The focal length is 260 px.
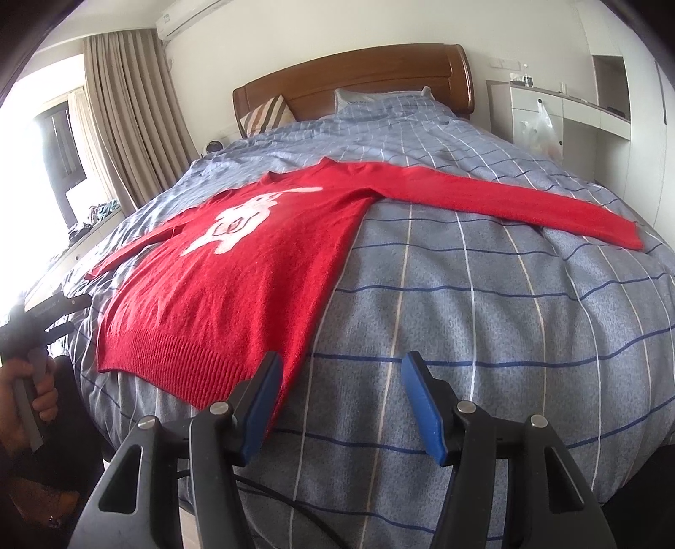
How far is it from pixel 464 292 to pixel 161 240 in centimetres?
49.1

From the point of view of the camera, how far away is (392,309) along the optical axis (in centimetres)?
16.0

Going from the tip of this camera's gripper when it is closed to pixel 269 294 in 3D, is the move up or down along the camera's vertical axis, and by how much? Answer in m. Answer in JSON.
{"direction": "up", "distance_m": 0.033}

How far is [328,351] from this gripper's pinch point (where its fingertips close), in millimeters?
25

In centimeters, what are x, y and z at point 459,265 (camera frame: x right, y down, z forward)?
(8.7, -1.8, 17.7)

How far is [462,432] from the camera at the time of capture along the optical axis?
2.70 inches

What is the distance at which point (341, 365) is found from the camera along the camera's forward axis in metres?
0.147

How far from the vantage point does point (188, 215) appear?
1.536ft

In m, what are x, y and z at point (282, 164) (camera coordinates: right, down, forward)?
(-0.152, -0.328, 0.613)

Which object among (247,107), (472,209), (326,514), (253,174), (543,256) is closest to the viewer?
(326,514)

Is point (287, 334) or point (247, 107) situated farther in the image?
point (247, 107)

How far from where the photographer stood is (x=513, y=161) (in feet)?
1.016

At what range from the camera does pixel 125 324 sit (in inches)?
8.51

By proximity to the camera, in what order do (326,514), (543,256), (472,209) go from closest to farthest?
(326,514) < (543,256) < (472,209)

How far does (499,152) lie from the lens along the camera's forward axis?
343mm

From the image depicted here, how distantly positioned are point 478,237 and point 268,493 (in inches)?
9.93

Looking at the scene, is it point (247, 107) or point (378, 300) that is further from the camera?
point (247, 107)

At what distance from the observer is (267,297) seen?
18.1 cm

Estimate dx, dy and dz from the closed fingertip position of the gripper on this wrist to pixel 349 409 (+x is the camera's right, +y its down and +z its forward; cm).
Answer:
(0.4, 2.9, 0.4)

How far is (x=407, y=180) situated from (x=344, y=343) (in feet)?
0.889

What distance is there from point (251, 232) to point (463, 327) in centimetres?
23.9

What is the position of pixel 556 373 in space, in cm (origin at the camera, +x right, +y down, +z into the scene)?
(12.4, 4.7, 10.6)

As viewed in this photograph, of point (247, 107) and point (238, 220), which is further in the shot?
point (247, 107)

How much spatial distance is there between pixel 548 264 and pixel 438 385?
153 mm

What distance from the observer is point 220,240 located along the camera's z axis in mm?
287

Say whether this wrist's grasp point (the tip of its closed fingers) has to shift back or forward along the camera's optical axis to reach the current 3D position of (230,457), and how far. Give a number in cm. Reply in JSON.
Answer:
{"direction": "back", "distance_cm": 6.8}

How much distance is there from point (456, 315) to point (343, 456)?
0.346ft
